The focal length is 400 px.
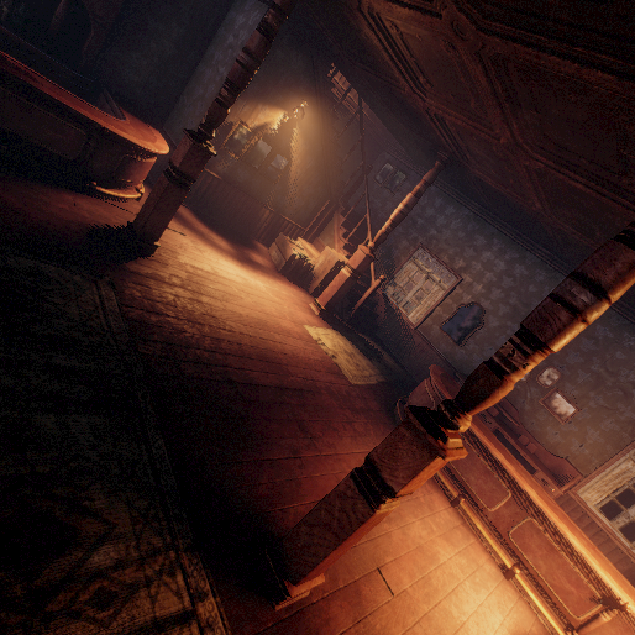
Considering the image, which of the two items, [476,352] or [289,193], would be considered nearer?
[476,352]

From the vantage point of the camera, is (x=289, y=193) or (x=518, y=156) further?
(x=289, y=193)

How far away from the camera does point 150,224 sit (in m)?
5.27

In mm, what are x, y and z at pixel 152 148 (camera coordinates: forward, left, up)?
(5984, 2432, 2482)

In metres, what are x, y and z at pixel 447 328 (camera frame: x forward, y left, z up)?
(9.12, -3.04, -0.26)

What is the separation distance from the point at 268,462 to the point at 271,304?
3.68 meters

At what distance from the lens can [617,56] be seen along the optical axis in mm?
2359

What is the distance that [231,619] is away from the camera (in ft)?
7.88

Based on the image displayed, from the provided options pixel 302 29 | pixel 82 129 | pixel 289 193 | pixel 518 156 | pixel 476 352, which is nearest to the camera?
pixel 518 156

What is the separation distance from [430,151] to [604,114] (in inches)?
222

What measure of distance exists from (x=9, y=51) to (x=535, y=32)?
278 inches

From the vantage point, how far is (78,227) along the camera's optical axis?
4873 millimetres

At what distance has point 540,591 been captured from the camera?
4.72 m

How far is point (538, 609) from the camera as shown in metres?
4.62

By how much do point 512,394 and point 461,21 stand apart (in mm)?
6771

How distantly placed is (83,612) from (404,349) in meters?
8.43

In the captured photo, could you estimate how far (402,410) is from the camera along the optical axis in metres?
6.71

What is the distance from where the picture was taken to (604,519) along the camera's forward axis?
21.5ft

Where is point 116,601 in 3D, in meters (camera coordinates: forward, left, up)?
(2.08, 1.06, -1.50)

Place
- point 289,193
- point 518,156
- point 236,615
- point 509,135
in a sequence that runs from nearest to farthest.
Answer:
point 236,615 → point 509,135 → point 518,156 → point 289,193

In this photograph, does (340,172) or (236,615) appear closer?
(236,615)

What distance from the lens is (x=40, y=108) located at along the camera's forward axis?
16.2ft

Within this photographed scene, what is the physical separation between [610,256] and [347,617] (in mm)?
3030
